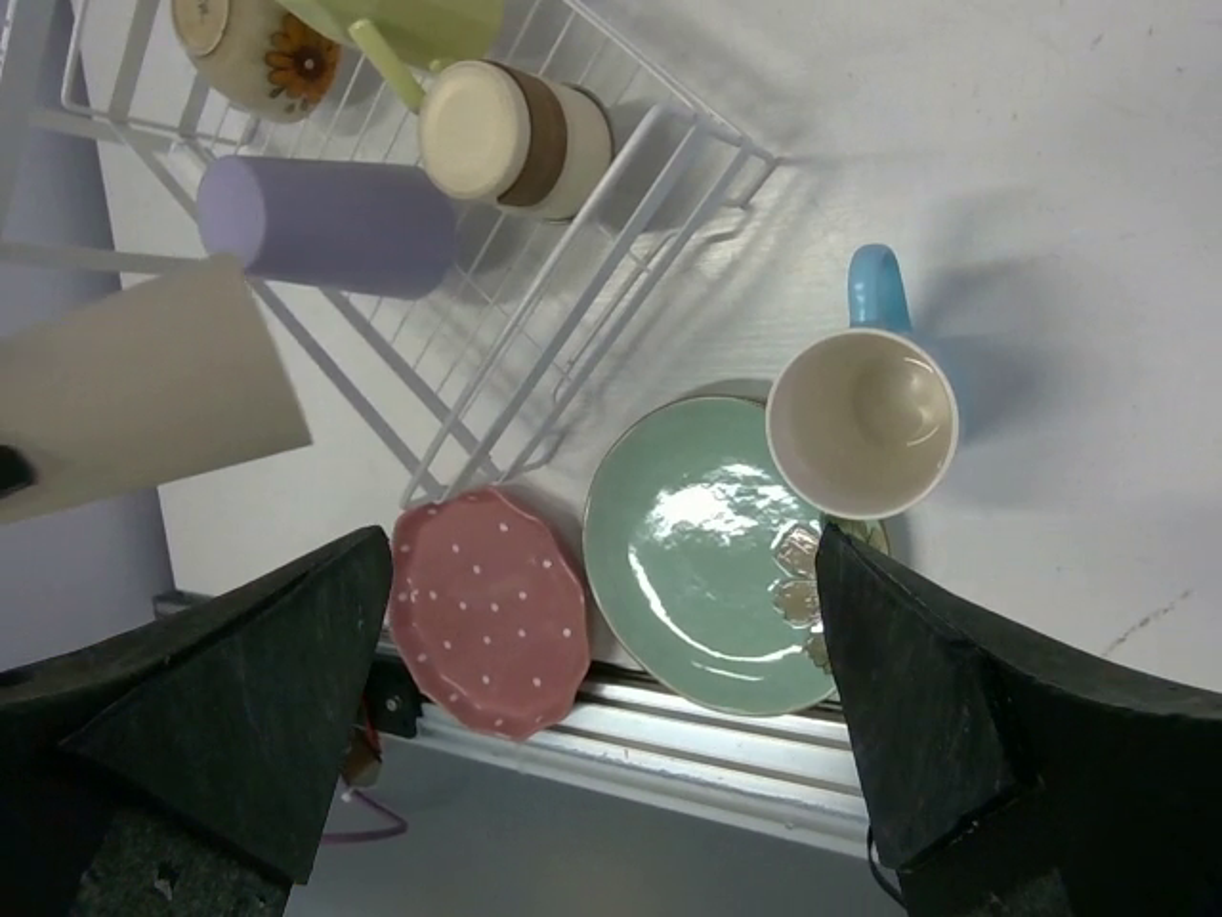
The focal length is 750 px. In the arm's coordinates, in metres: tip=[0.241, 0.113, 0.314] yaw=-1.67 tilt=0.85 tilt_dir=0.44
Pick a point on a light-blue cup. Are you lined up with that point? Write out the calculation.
Light-blue cup: pixel (863, 409)
Where the gripper would land, going straight down: (900, 404)
Offset right in the picture ≈ -0.018 m
Offset up in the picture ≈ -0.004 m
Picture right, in the arm's axes = (cos(yaw), sin(yaw)) = (cos(-1.67), sin(-1.67)) = (-0.099, -0.995)
Picture up, in the arm's axes = (-sin(yaw), cos(yaw)) = (0.995, -0.099)
Move = offset right × picture right + offset up × picture up = -0.018 × (-0.099, -0.995) + (-0.004) × (0.995, -0.099) = (-0.002, 0.018) m
Target = tip + move = (0.241, 0.113) + (-0.002, 0.018) = (0.239, 0.131) m
Length of the move = √((-0.002)² + 0.018²) = 0.018 m
Lined up (within 0.02 m)? 0.018 < 0.02, so yes
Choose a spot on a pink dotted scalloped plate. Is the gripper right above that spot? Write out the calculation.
Pink dotted scalloped plate: pixel (489, 593)
Where the gripper would land, going straight down: (900, 404)
Offset right in the picture ≈ -0.288 m
Offset up in the picture ≈ -0.159 m
Picture right, in the arm's axes = (cos(yaw), sin(yaw)) = (cos(-1.67), sin(-1.67)) = (-0.099, -0.995)
Picture up, in the arm's axes = (-sin(yaw), cos(yaw)) = (0.995, -0.099)
Move = offset right × picture right + offset up × picture up = -0.288 × (-0.099, -0.995) + (-0.159) × (0.995, -0.099) = (-0.130, 0.302) m
Target = tip + move = (0.241, 0.113) + (-0.130, 0.302) = (0.111, 0.415) m
Length of the move = √((-0.130)² + 0.302²) = 0.329 m
Lined up (within 0.02 m)? 0.329 ≥ 0.02, so no
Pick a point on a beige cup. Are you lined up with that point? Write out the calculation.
Beige cup: pixel (510, 138)
Where the gripper would land, going straight down: (900, 404)
Offset right in the picture ≈ -0.159 m
Offset up in the picture ≈ 0.129 m
Picture right, in the arm's axes = (cos(yaw), sin(yaw)) = (cos(-1.67), sin(-1.67)) = (-0.099, -0.995)
Picture up, in the arm's axes = (-sin(yaw), cos(yaw)) = (0.995, -0.099)
Move = offset right × picture right + offset up × picture up = -0.159 × (-0.099, -0.995) + 0.129 × (0.995, -0.099) = (0.144, 0.145) m
Target = tip + move = (0.241, 0.113) + (0.144, 0.145) = (0.385, 0.258) m
Length of the move = √(0.144² + 0.145²) = 0.204 m
Lined up (within 0.02 m)? 0.204 ≥ 0.02, so no
